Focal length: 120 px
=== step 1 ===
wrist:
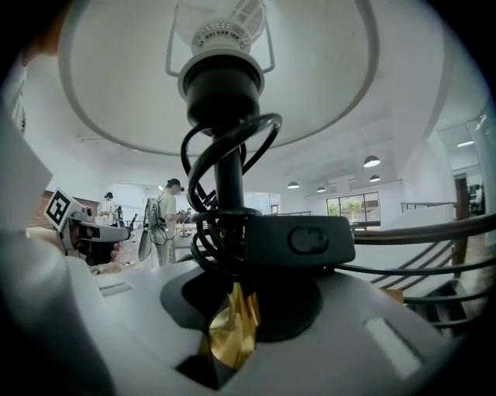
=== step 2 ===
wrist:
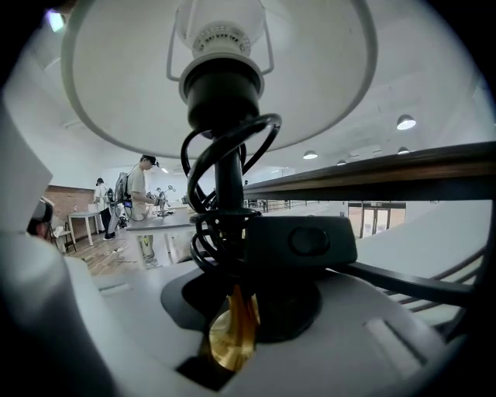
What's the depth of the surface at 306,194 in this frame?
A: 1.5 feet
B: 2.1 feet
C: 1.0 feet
C: 1.0 feet
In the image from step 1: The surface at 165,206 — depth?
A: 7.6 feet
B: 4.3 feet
B: 4.3 feet
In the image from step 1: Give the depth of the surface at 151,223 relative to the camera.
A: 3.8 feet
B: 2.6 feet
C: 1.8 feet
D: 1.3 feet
A: 3.8 feet
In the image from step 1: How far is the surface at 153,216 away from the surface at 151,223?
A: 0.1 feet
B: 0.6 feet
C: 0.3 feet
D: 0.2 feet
C: 0.3 feet
